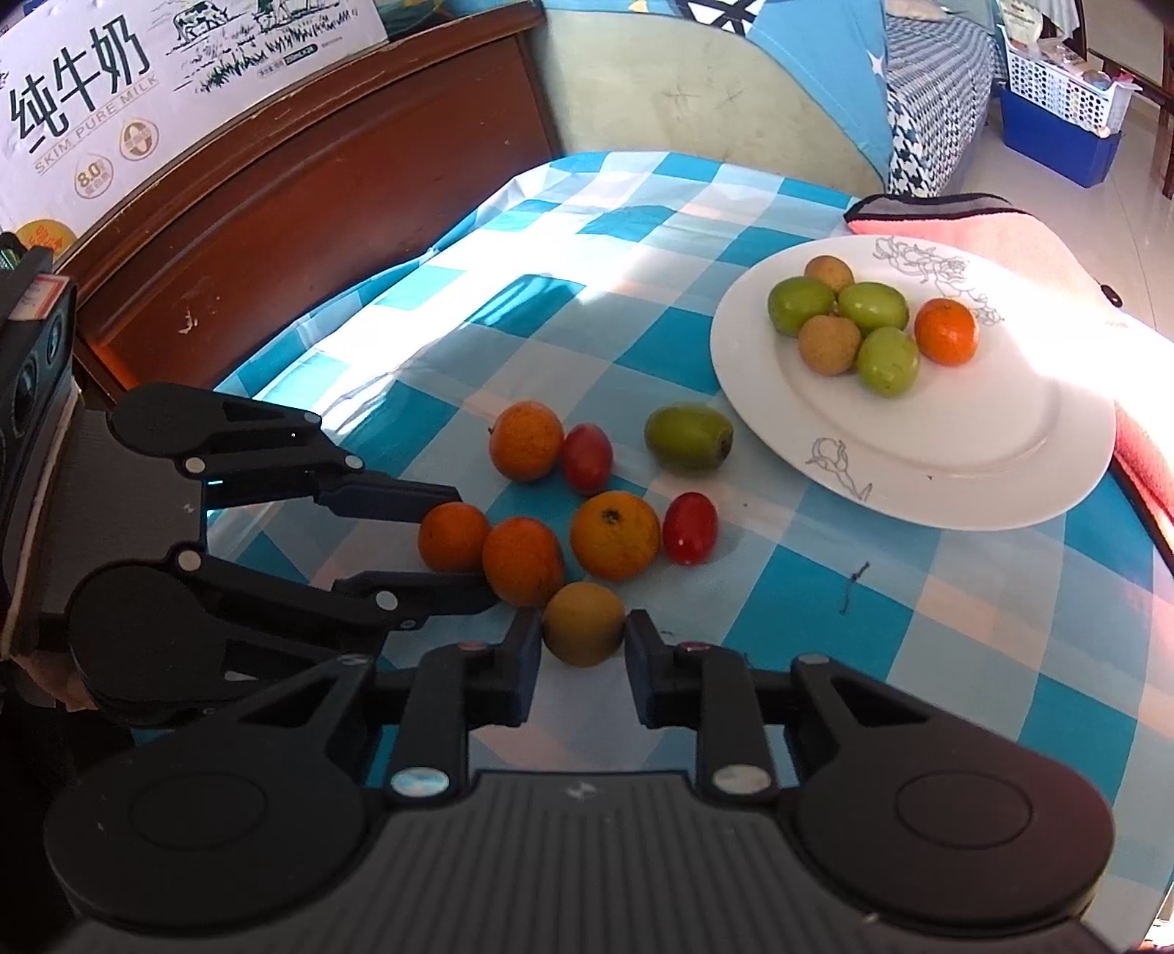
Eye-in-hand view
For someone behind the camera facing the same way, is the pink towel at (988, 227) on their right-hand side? yes
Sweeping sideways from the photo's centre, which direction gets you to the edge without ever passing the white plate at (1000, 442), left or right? left
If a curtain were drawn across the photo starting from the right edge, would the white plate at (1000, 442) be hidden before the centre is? yes
